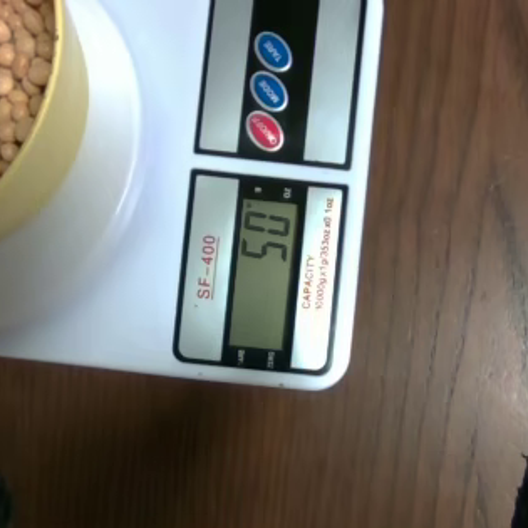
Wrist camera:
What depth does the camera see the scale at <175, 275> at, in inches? I'd say 7.6 in.
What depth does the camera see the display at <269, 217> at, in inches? I'd say 7.7 in.
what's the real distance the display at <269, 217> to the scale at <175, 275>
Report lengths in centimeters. Looks like 4.0 cm.
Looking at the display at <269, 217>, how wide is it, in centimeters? Just about 1.9 cm.
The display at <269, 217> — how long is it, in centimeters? Looks like 5.2 cm.
